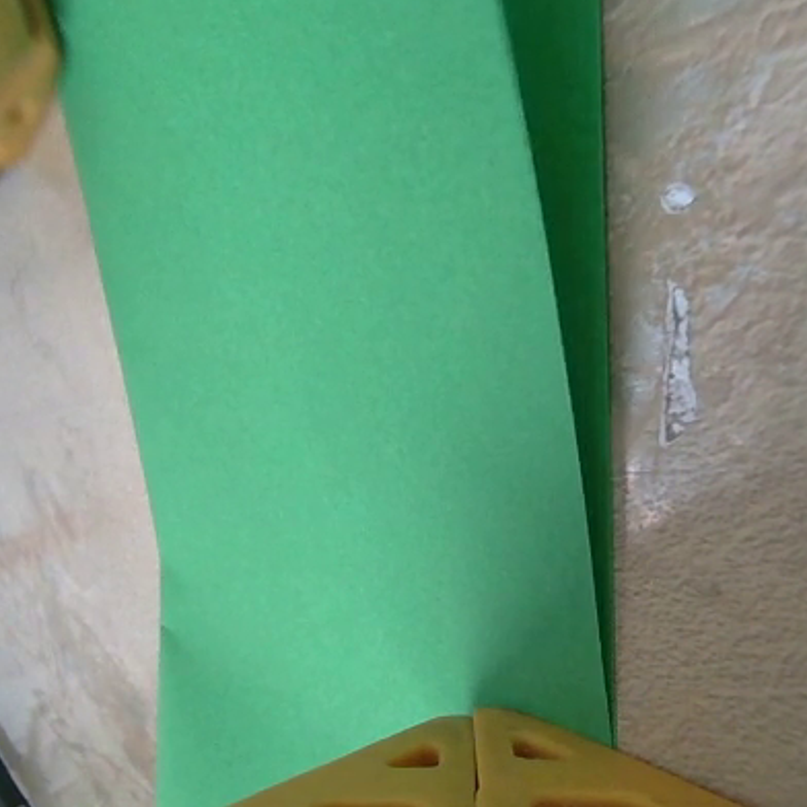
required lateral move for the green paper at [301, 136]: left
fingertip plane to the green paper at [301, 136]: 1.7 cm
